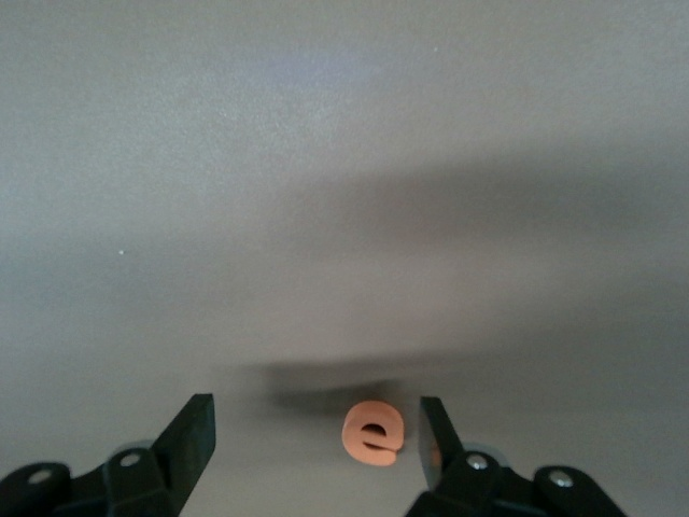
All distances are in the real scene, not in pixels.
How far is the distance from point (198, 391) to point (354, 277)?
0.089 m

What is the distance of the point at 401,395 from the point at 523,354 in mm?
52

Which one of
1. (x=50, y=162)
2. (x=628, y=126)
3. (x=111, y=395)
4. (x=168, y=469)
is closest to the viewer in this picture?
(x=168, y=469)

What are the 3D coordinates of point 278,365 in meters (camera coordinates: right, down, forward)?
(-0.029, 0.045, 0.177)

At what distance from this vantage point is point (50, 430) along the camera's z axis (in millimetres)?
200

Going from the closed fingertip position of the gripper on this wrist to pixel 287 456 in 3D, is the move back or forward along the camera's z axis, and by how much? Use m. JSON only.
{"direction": "forward", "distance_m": 0.024}

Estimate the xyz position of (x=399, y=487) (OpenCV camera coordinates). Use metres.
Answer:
(0.023, 0.101, 0.184)

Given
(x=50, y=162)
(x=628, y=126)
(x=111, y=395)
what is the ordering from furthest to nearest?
1. (x=111, y=395)
2. (x=50, y=162)
3. (x=628, y=126)

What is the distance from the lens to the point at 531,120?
0.143 meters

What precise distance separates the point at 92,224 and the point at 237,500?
142mm

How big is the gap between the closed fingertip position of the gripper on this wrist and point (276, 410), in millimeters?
28

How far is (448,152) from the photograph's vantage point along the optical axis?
14.9 cm

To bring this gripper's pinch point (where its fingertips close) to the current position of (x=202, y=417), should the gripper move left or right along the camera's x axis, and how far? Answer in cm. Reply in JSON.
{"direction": "left", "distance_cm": 3.9}

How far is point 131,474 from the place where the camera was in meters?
0.104

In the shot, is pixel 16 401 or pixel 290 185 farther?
pixel 16 401

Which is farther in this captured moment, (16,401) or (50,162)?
(16,401)

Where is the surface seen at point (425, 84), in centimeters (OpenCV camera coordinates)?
(2.7, -6.1, 14.4)

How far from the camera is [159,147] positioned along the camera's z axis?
0.161 meters

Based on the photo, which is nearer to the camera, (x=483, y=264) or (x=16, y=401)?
(x=483, y=264)

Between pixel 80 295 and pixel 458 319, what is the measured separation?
16.1 centimetres

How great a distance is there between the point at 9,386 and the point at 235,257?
135 mm

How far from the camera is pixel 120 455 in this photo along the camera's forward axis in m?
0.111

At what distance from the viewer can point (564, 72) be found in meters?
0.138

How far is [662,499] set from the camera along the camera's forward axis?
0.171 metres

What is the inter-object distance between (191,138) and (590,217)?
150 mm

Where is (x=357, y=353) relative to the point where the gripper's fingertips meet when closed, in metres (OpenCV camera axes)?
(0.015, -0.021, 0.007)

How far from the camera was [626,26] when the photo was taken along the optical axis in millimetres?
133
